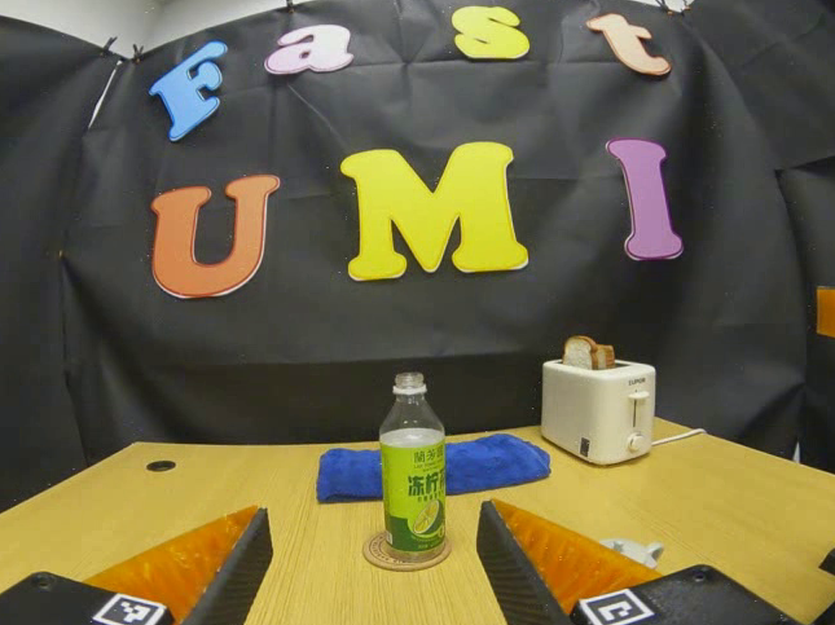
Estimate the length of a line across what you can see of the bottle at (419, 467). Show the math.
Physical size ≈ 5.4 cm
Edge pixels: (381, 467), (444, 467)
Apparent size = 444 - 381 = 63 px
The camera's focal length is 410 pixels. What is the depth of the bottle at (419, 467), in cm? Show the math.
Depth = focal length · physical size / apparent size = 410 · 5.4 / 63 = 35.1 cm
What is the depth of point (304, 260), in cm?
73.1
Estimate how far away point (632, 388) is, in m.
0.487
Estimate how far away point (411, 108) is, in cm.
70.9
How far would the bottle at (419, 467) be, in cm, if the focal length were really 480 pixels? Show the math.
Depth = focal length · physical size / apparent size = 480 · 5.4 / 63 = 41.1 cm
